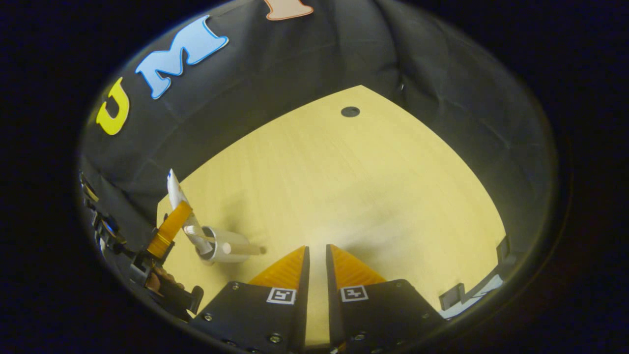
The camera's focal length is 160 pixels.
Please report the distance between the lens and pixel <377, 85>. (in cm)
Answer:
Looks like 54.2 cm.
depth of pixel <271, 235> relative to pixel <399, 263>, how much more
(in cm)
Answer:
Roughly 8.8 cm.
From the camera, how far is pixel <227, 97>? (in cm)
Answer:
Approximately 41.1 cm.
Farther one, pixel <301, 235> or pixel <282, 191>?
Answer:
I'd go with pixel <282, 191>.
quick q: pixel <220, 235> under 37 cm from the cam?
Answer:
yes
I'd like to know the distance between pixel <301, 235> and pixel <399, 263>. (in cm)
Answer:
approx 19.1 cm
